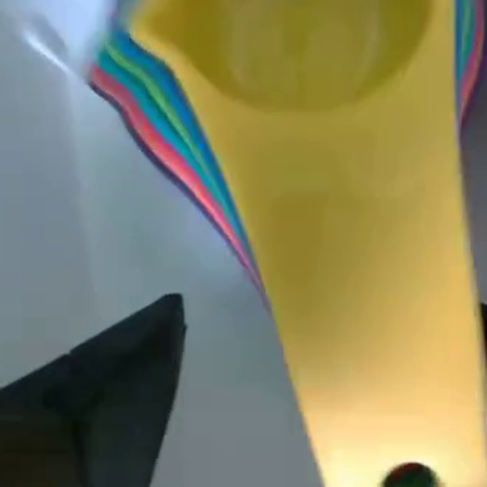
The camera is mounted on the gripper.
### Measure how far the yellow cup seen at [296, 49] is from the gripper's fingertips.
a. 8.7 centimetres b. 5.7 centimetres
b

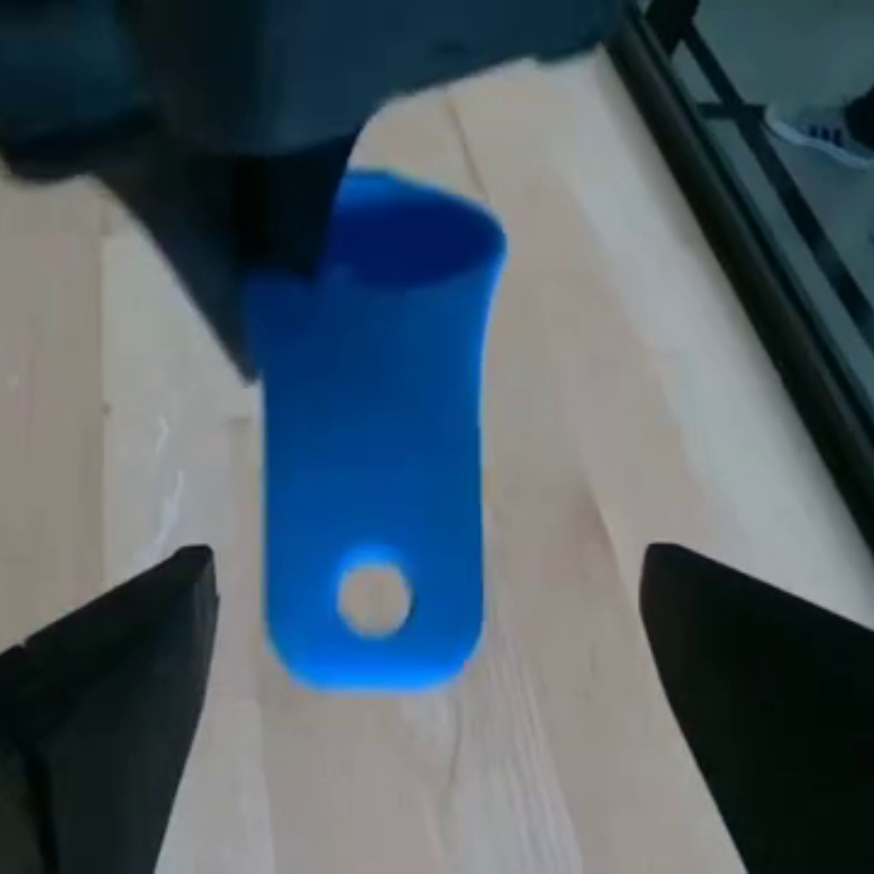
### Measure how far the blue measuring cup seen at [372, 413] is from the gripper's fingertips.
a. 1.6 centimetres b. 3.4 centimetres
b

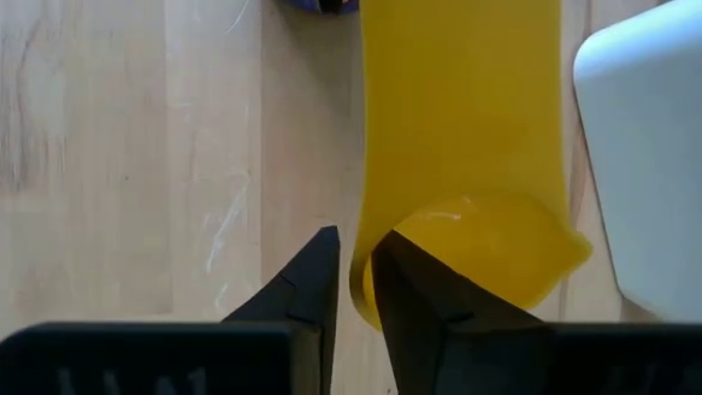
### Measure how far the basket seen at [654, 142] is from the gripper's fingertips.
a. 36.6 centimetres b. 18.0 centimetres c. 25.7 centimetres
b

